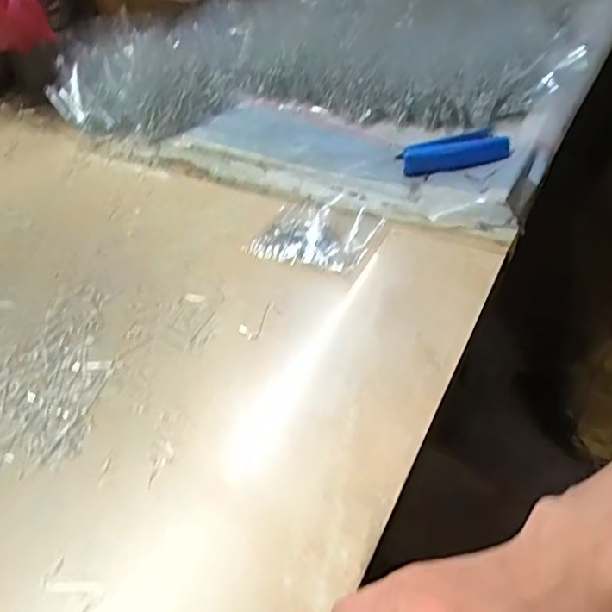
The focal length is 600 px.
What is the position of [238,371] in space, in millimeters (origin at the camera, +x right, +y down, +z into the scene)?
(-46, 45, 410)

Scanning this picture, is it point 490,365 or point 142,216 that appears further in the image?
point 490,365

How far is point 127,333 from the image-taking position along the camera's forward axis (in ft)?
1.445

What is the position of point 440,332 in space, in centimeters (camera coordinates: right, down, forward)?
(9.5, 1.9, 42.4)

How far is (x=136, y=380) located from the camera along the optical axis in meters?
0.408

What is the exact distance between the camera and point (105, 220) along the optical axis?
0.535m

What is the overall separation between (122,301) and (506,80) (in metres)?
0.463

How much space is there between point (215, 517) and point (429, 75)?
497 millimetres

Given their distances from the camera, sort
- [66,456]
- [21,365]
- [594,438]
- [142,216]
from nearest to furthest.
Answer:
[66,456]
[21,365]
[142,216]
[594,438]

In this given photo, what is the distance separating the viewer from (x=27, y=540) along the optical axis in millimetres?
330

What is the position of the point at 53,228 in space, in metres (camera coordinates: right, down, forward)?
(-0.221, -0.068, 0.526)

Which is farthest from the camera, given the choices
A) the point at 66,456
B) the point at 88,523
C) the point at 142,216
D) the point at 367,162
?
the point at 367,162

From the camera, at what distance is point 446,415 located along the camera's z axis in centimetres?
124.9

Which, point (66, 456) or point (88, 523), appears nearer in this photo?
point (88, 523)

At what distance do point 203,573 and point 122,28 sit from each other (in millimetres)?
615

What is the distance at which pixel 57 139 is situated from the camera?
0.653 meters

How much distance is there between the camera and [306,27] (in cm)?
69.6

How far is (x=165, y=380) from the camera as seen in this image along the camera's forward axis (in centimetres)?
40.6

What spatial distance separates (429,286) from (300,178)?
179 mm

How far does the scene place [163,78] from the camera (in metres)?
0.636

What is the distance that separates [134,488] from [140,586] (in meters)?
0.058

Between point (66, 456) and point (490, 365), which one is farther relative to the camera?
point (490, 365)

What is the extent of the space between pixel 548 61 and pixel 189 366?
53.5cm
